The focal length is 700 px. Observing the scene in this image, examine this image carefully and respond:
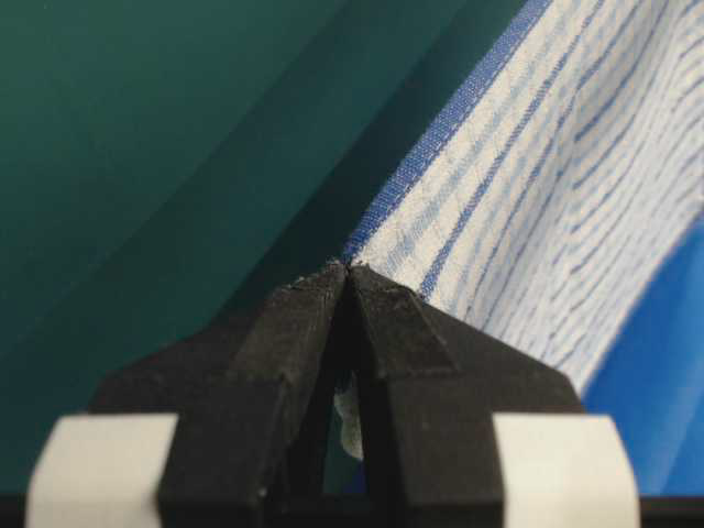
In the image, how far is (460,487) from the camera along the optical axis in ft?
0.233

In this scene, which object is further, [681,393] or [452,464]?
[681,393]

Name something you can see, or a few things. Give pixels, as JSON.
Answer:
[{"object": "towel", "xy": [549, 165]}]

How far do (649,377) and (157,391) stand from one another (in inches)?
15.02

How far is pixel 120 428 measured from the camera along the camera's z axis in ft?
0.254

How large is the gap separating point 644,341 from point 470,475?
15.33 inches

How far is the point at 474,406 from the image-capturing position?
87 millimetres

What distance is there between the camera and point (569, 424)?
79 mm

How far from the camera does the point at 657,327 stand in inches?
16.77

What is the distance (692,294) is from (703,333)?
28mm

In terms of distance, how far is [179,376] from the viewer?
93mm

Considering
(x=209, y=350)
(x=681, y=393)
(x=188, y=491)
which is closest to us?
(x=188, y=491)

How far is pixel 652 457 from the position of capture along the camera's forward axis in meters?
0.382

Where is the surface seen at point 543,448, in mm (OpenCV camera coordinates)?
(22, 20, 75)

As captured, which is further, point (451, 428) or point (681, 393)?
point (681, 393)

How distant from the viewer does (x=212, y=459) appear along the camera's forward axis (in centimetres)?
7.4

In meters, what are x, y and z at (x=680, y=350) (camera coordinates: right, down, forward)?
(0.203, 0.054, 0.415)
